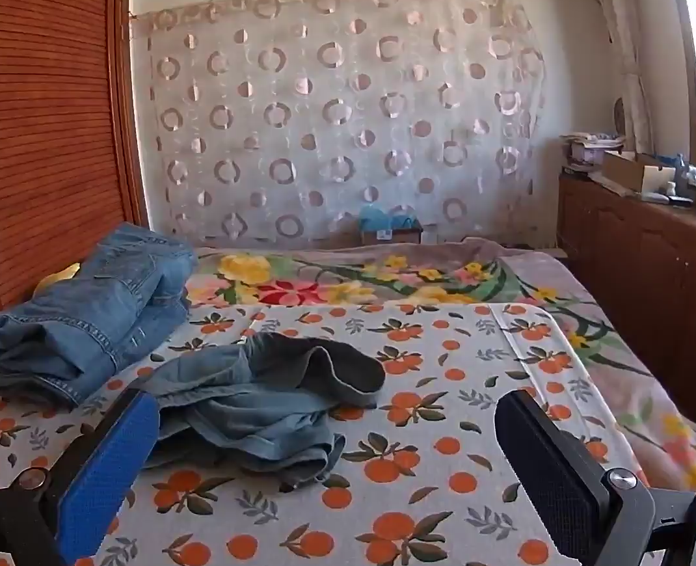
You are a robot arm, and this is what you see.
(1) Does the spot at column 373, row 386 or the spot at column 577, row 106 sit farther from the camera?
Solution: the spot at column 577, row 106
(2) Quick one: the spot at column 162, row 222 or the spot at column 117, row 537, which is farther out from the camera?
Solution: The more distant is the spot at column 162, row 222.
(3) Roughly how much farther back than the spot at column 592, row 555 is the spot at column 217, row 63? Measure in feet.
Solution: 6.1 feet.
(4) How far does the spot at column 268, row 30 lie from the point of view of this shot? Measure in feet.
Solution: It's 6.0 feet away.
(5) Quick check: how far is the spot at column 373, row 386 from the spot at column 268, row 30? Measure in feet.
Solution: Looks like 7.0 feet.
